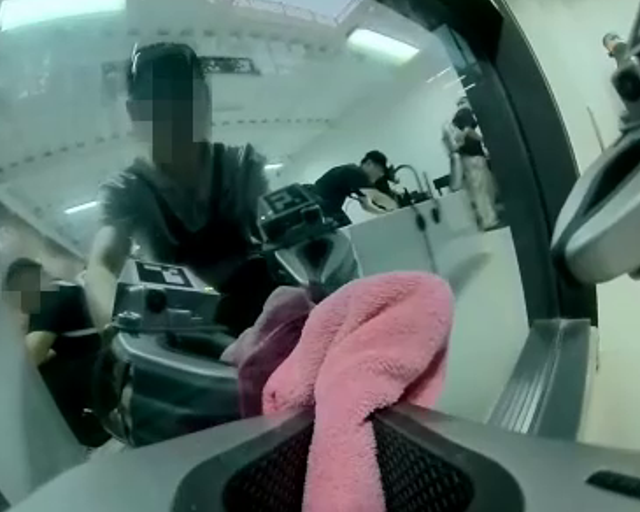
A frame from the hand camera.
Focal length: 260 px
I need the actual distance from the spot at (335, 365) to the cloth at (363, 391), not the on-screen one. I need it in millimeters. Roughly 15 millimeters
the camera and the cloth at (363, 391) less than 70 millimeters apart? (yes/no) No
What distance is the spot at (381, 502) from the camera at? I need it in millimeters. Roughly 80 millimeters
Which is nearest the camera out of the spot at (553, 300) and the spot at (463, 286)? The spot at (553, 300)
What distance separates the spot at (502, 153) from the camera? I need it in millimeters. Roughly 506 millimeters
Depth estimate for the spot at (330, 465), please. I need it in millimeters. Roughly 85 millimeters
